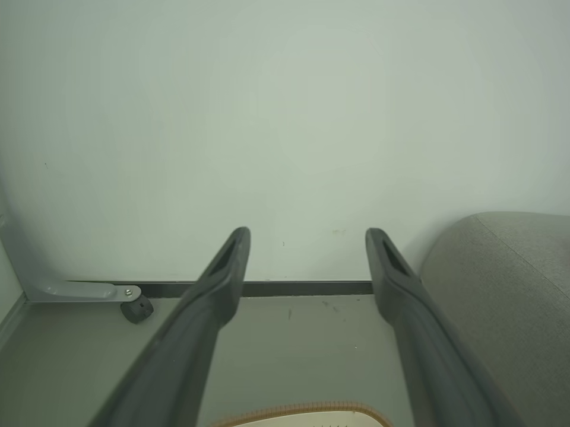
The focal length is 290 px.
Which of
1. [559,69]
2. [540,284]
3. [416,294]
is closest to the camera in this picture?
[416,294]

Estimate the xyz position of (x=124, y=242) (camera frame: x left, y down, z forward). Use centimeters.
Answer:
(33.8, 6.3, 62.9)

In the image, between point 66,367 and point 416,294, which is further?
point 66,367

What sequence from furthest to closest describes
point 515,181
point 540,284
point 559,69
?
point 515,181 > point 559,69 > point 540,284

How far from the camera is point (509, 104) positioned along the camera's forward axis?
567 mm

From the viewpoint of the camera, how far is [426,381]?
0.240 feet

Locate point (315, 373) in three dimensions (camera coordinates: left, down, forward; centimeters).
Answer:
(-6.5, 34.5, 59.8)

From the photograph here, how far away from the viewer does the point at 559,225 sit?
1.928 feet

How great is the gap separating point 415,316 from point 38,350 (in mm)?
741

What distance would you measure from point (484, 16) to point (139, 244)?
0.793 meters

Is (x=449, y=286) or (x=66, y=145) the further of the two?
(x=449, y=286)

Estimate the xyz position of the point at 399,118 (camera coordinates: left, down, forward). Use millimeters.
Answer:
(-227, -189, 561)

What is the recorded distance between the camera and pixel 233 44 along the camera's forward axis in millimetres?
468

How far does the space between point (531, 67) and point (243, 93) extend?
56.5cm

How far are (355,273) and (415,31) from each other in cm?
56.0

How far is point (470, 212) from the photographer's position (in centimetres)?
70.9

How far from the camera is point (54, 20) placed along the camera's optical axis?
0.423 metres

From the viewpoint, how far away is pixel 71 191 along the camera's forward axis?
0.554m

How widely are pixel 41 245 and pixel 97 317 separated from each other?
18.8 centimetres

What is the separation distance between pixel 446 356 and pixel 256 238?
0.603 m

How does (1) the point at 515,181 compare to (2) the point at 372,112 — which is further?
(1) the point at 515,181

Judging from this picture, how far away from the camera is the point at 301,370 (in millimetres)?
601

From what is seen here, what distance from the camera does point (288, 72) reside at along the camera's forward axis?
1.634 ft
